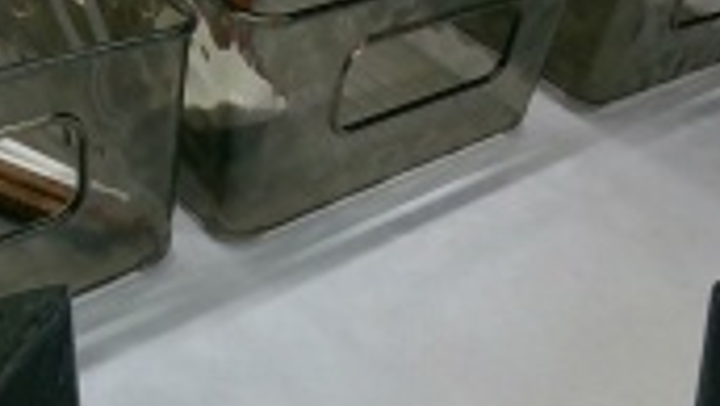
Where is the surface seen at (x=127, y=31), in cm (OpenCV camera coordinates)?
(-6.4, -4.7, 25.1)

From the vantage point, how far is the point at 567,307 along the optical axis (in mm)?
285

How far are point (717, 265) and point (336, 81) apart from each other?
0.152 m

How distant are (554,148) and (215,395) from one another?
18.5cm

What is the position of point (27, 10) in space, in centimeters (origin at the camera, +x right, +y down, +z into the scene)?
(-10.6, -6.1, 28.8)

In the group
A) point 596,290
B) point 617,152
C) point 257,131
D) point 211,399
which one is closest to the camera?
point 211,399

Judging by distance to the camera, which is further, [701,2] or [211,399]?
[701,2]

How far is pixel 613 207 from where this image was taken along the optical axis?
1.100ft

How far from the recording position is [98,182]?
0.739 feet

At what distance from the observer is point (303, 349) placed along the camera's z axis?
0.248 metres

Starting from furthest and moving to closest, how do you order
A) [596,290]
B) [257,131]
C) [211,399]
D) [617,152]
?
[617,152] → [596,290] → [257,131] → [211,399]

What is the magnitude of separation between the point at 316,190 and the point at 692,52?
8.34 inches

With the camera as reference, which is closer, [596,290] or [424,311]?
[424,311]

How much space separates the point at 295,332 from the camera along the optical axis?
0.828 feet

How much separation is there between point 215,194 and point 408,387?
0.081 m

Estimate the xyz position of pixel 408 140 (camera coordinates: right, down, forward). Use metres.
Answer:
(0.016, -0.020, 0.309)

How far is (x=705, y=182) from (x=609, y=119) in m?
0.047

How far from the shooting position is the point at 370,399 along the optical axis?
0.781ft

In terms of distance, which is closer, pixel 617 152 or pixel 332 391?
pixel 332 391

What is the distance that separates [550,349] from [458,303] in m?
0.030

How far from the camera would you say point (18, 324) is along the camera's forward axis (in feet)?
0.276

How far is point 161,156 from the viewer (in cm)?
23.8

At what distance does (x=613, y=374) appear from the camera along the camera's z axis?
0.868 feet
